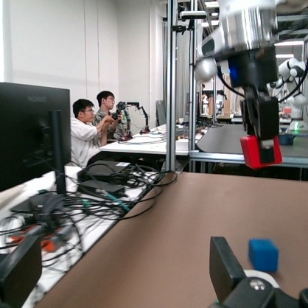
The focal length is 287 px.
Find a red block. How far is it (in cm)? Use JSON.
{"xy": [251, 150], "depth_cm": 46.2}
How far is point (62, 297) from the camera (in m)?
0.529
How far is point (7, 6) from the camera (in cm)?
262.8
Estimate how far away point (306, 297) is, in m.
0.096
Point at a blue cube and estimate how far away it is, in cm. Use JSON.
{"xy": [264, 253], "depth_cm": 61.4}
